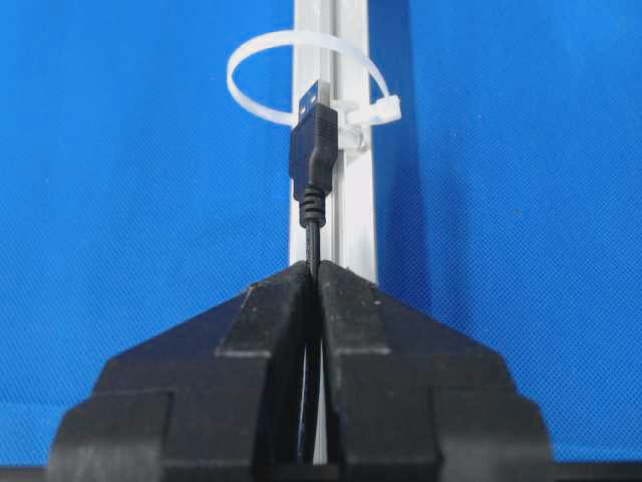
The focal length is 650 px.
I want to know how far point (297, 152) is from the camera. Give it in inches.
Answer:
6.7 in
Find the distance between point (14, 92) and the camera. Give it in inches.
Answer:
10.7 in
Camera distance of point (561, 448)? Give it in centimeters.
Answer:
21.7 cm
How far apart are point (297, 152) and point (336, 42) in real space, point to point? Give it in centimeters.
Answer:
4.1 cm
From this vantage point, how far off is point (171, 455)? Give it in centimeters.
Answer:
7.8 cm
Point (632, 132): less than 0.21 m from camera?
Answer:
no
